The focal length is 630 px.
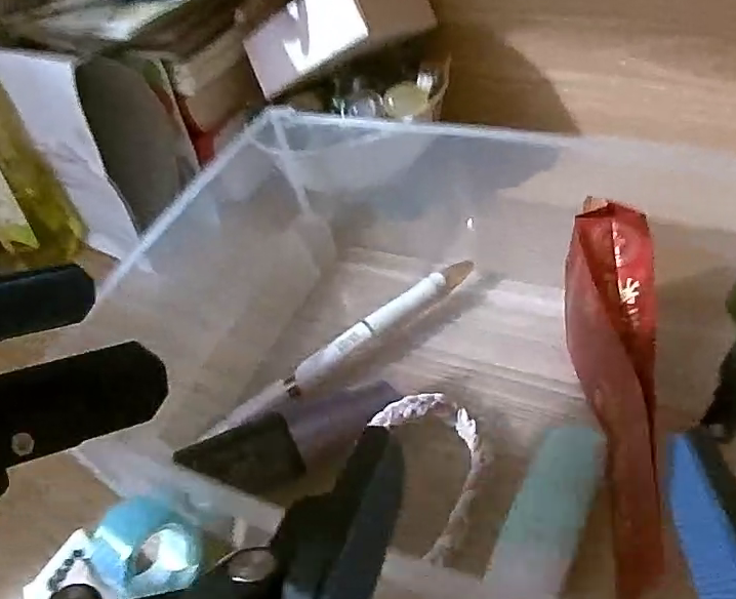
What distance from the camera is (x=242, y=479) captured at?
0.210 m

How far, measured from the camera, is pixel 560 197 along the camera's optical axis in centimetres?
22.8

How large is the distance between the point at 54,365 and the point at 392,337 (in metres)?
0.161

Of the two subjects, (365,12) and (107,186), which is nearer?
(365,12)

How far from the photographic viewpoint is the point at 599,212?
0.203 meters

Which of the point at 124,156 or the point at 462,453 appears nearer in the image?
the point at 462,453

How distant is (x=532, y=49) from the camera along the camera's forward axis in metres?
0.307

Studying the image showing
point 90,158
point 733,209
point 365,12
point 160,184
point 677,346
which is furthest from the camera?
point 160,184

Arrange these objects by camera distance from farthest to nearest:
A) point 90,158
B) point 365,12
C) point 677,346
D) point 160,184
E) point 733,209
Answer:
point 160,184, point 90,158, point 365,12, point 677,346, point 733,209

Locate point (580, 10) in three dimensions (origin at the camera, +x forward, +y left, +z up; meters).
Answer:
(0.277, -0.099, 0.144)

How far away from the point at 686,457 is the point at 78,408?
4.84 inches

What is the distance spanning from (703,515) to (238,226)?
0.728 ft

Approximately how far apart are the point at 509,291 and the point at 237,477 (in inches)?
5.42

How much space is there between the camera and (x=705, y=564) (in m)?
0.081

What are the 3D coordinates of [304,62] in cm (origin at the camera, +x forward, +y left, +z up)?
(29.1, 3.4, 11.2)

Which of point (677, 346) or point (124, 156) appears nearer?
point (677, 346)

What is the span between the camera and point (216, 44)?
30.0 centimetres

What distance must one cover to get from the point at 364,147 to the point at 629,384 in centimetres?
14.7

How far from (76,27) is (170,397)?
0.192 meters

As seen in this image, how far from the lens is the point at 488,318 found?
26.2cm

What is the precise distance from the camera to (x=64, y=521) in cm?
24.8

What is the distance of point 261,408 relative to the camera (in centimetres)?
24.2

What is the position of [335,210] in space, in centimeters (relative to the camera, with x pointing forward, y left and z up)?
(29.8, 1.6, 4.1)
